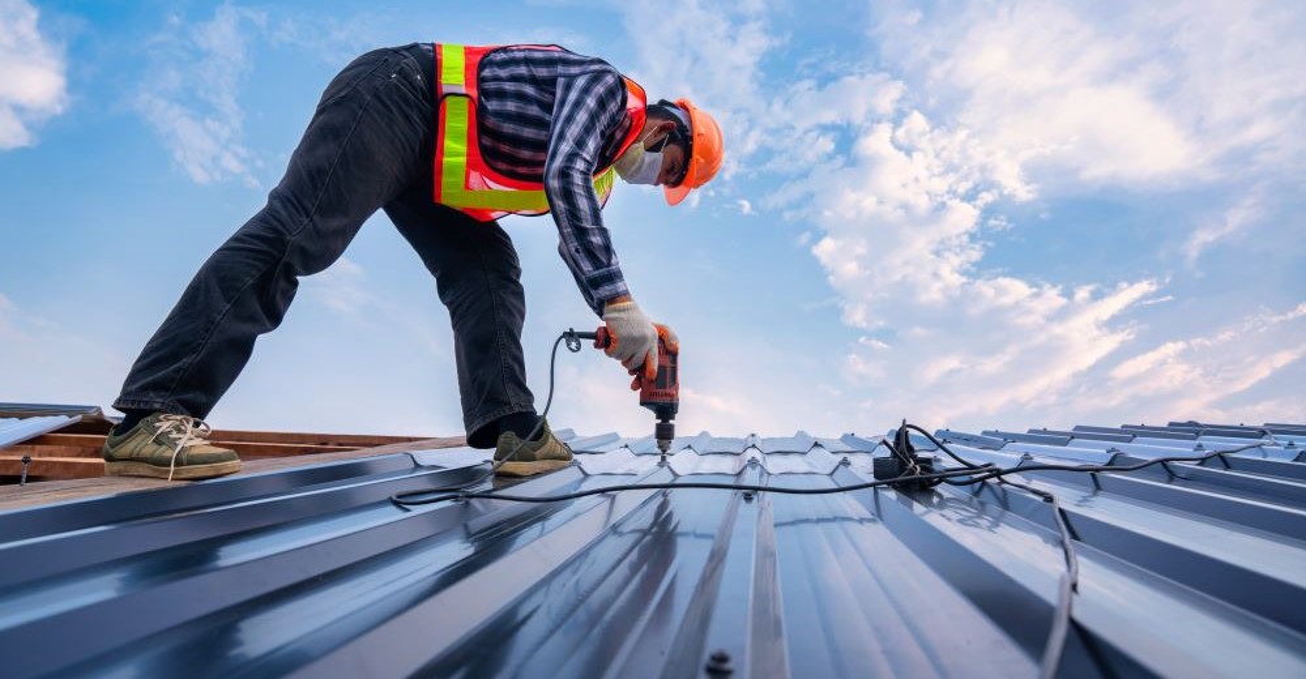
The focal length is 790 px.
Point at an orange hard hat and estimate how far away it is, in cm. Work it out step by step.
Position in the image: (698, 153)
Edges: (678, 203), (705, 112)
Size in the image = sqrt((705 - 678)^2 + (203 - 112)^2) = 95 px
Real size ≈ 23.9 cm
Depth = focal length * real size / size in the image = 790 * 23.9 / 95 = 198.7 cm
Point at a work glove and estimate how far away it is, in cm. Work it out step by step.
Position in the image: (635, 338)
Edges: (613, 303), (656, 376)
Size in the image = sqrt((656 - 613)^2 + (376 - 303)^2) = 85 px
Real size ≈ 17.7 cm
Depth = focal length * real size / size in the image = 790 * 17.7 / 85 = 164.5 cm
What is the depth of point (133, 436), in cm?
133.0
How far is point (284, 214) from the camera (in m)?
1.414
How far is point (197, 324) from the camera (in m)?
1.329
